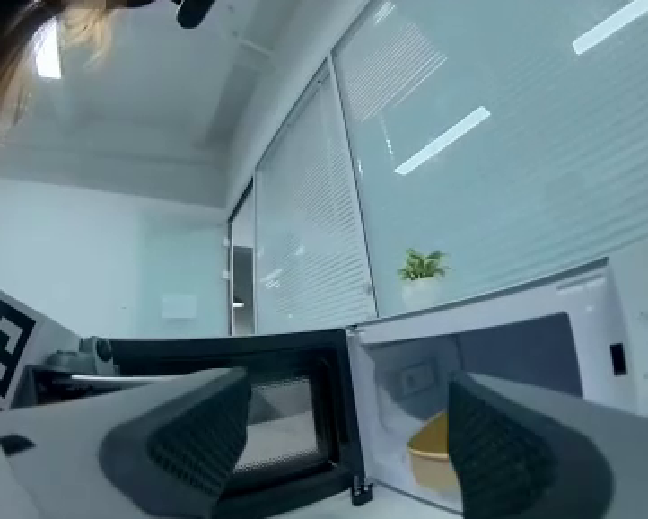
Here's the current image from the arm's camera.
- Range to the point at <444, 198> (metres)?
= 0.60
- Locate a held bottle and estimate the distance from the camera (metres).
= held bottle not found
- Which one is deeper in the image, the point at <236, 135> or the point at <209, 307>?
= point at <236, 135>
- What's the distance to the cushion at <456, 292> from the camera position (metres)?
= not visible
- The point at <105, 79> is further than the container at <428, 457> by how much (metres)?
= 1.63
